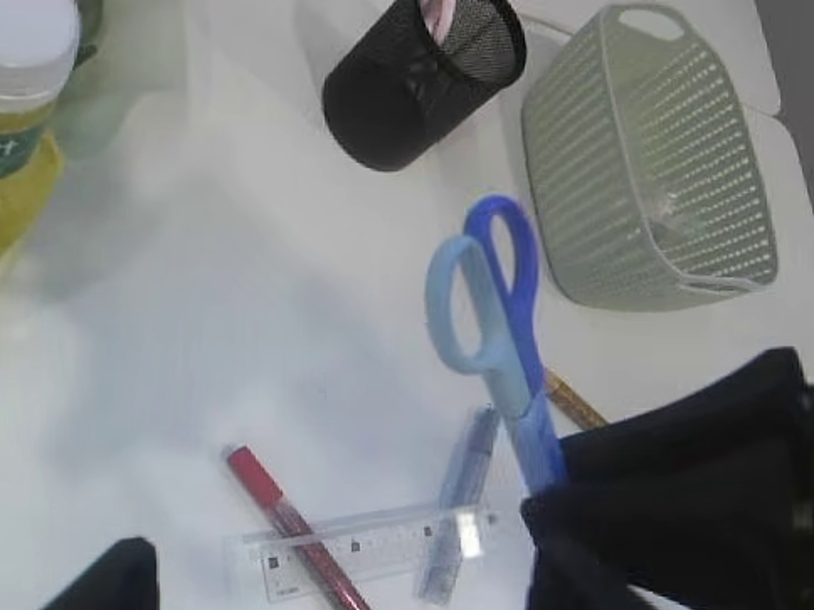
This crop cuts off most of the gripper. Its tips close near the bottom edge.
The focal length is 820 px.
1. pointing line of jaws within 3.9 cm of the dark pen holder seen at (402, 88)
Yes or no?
No.
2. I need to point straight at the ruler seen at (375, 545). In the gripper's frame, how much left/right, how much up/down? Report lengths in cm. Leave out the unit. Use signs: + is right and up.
[2.0, -18.1]
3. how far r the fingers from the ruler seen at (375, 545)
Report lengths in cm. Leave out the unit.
34.5
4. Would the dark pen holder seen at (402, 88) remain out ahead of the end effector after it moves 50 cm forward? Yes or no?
No.
